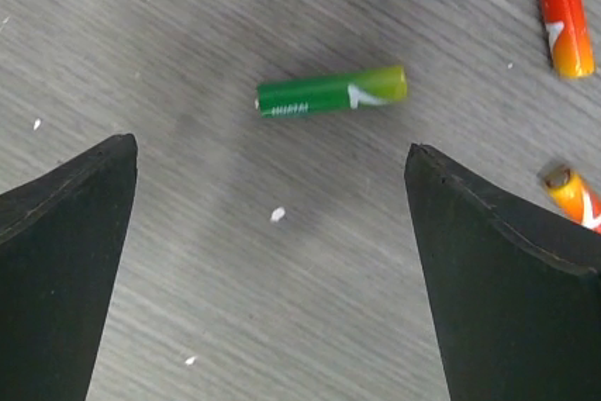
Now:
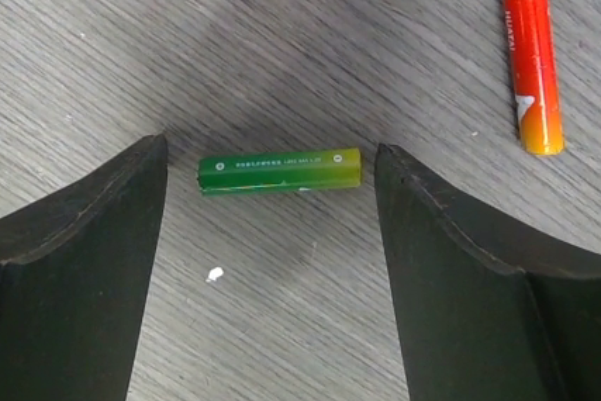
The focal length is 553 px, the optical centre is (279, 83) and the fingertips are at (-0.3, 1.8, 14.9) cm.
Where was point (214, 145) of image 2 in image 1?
[270, 91]
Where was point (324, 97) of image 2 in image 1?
[368, 40]
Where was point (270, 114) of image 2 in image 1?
[320, 59]
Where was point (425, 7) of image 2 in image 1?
out of view
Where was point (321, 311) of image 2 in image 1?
[378, 245]
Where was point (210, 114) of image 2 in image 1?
[265, 63]
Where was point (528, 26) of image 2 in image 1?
out of view
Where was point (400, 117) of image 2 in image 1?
[440, 55]
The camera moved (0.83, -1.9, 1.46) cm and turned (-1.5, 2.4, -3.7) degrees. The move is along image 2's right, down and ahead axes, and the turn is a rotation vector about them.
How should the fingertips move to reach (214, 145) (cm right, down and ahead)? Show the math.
Match in image 1: (270, 91)
Lens distortion: small
Without the rotation = (270, 91) rotated by (1.5, -2.4, 3.7) degrees = (247, 75)
Parallax in y = 75 - 145 = -70 px
Pixels from centre = 75 - 83 = -8 px
Depth = (focal length * move down - pixels from centre * move ahead) / parallax = (553 * (-1.9) - (-8) * 1.46) / (-70) = (-1050.7 - (-11.68)) / (-70) = -1039.02 / (-70) = 14.8 cm
Right of the camera = (x - centre x) * depth / focal length = (214 - 279) * 14.8 / 553 = -1.7 cm
Down from the camera = (y - centre y) * depth / focal length = (145 - 83) * 14.8 / 553 = 1.7 cm
Offset = (right, down, depth) - fingertips = (-1.7, 1.7, 14.8) - (-0.3, 1.8, 14.9) = (-1.4, -0.1, -0.1) cm
Between the fingers? yes
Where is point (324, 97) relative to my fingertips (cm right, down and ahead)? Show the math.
Match in image 1: (368, 40)
Lens distortion: small
Without the rotation = (368, 40) rotated by (1.5, -2.4, 3.7) degrees = (348, 31)
Parallax in y = 31 - 97 = -66 px
Pixels from centre = 31 - 83 = -52 px
Depth = (focal length * move down - pixels from centre * move ahead) / parallax = (553 * (-1.9) - (-52) * 1.46) / (-66) = (-1050.7 - (-75.92)) / (-66) = -974.78 / (-66) = 14.8 cm
Right of the camera = (x - centre x) * depth / focal length = (324 - 279) * 14.8 / 553 = 1.2 cm
Down from the camera = (y - centre y) * depth / focal length = (97 - 83) * 14.8 / 553 = 0.4 cm
Offset = (right, down, depth) - fingertips = (1.2, 0.4, 14.8) - (-0.3, 1.8, 14.9) = (1.5, -1.4, -0.1) cm
Between the fingers? maybe
